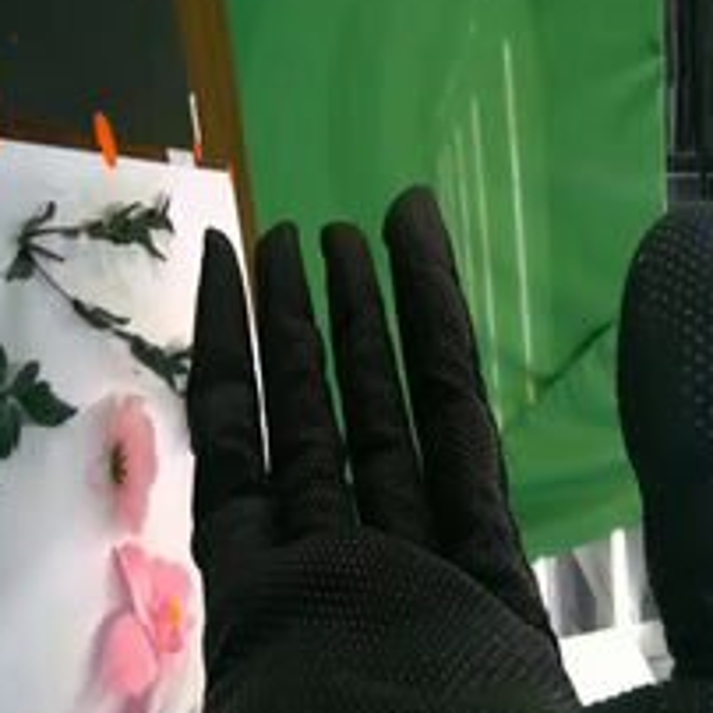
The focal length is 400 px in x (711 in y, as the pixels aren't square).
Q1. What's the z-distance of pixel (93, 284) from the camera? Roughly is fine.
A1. 25 cm

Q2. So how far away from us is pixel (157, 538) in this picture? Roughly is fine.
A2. 28 cm

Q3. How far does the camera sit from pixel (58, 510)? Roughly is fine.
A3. 21 cm

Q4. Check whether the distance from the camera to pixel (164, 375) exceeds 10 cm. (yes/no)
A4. yes

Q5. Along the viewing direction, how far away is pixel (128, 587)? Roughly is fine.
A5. 25 cm

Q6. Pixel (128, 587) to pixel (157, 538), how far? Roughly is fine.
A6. 3 cm

